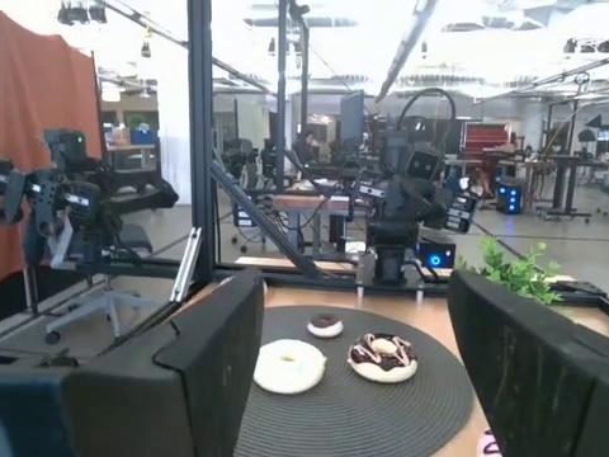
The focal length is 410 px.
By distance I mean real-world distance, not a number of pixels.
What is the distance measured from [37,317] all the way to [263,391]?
8.830 ft

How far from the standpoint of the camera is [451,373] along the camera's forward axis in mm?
493

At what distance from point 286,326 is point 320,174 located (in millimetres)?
2093

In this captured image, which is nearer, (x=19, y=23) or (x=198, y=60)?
(x=198, y=60)

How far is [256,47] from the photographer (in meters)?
4.049

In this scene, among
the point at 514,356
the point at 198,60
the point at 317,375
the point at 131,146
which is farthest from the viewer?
the point at 131,146

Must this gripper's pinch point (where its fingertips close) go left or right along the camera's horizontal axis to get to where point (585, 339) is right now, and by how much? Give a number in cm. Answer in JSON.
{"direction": "right", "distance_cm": 3.5}

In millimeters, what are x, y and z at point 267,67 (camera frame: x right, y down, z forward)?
(-372, -1605, 4109)

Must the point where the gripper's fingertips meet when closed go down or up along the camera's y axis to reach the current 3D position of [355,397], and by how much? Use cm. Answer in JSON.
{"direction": "down", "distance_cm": 16.4}

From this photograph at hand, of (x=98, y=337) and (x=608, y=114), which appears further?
(x=608, y=114)

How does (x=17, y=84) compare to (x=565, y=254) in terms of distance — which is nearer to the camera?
(x=17, y=84)

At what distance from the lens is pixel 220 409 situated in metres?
0.079

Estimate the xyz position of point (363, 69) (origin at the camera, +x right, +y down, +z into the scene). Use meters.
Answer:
(0.625, -1.680, 4.315)

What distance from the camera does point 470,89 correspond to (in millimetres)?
4407

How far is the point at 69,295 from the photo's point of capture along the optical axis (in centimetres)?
286.7

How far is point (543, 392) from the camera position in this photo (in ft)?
0.227

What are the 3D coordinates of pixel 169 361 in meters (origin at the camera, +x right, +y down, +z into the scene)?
(-0.021, 0.020, 0.063)

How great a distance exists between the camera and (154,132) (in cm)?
418.2

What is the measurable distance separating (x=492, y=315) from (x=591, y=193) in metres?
5.389

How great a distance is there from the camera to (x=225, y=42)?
13.157 feet

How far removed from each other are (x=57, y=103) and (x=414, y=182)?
9.179 ft

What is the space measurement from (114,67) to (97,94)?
127.6 cm

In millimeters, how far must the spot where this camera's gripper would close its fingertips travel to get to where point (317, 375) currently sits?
380

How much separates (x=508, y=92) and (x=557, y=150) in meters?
0.850

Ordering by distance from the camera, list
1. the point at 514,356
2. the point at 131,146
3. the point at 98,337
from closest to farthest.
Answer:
1. the point at 514,356
2. the point at 98,337
3. the point at 131,146

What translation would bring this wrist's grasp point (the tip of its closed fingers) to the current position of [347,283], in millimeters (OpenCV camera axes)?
(68, 86, 668)

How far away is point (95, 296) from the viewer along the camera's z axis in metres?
2.744
